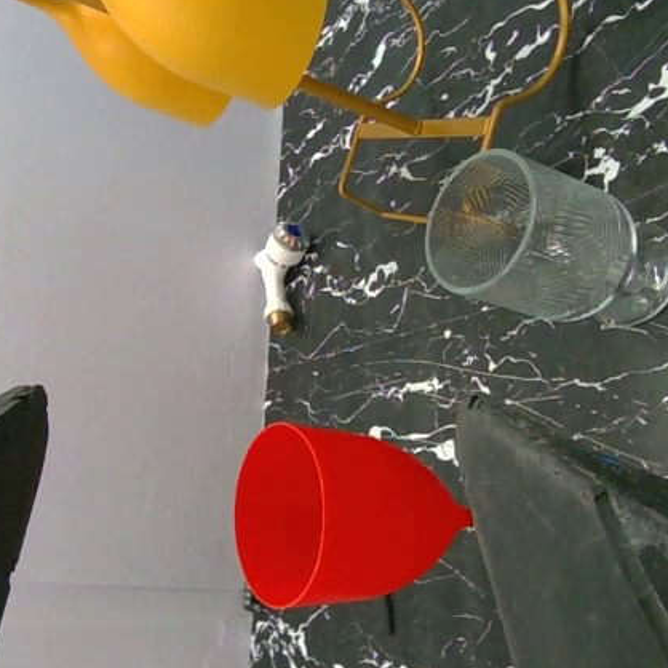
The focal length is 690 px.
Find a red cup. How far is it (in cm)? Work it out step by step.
Pixel: (350, 520)
Edge pixels: (353, 433), (353, 600)
Size in pixels = 600 - 433 = 167 px
True size ≈ 7.3 cm
Depth = focal length · true size / size in pixels = 690 · 7.3 / 167 = 30.2 cm
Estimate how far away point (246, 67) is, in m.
0.347
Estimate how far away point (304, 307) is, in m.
0.659
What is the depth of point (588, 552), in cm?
9.1
